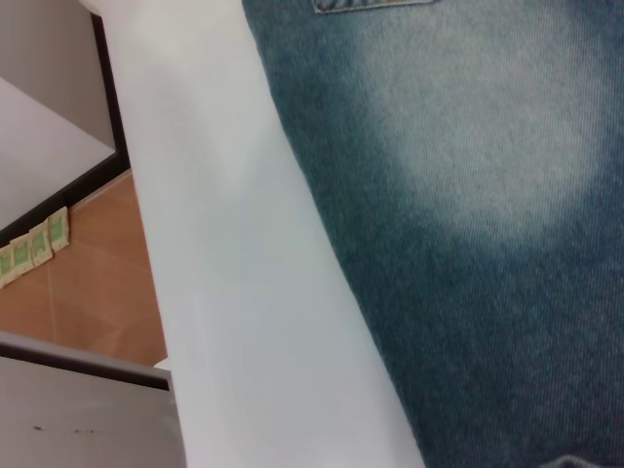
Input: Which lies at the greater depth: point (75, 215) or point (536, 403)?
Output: Point (75, 215), it's more distant.
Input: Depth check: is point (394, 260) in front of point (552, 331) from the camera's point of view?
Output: no
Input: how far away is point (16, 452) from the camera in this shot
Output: Looks like 44.9 cm.
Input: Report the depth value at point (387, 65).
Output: Its depth is about 27.8 cm.
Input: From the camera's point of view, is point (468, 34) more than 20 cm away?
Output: yes
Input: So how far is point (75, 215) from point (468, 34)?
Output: approx 139.8 cm
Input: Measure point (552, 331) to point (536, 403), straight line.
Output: Approximately 2.5 cm.
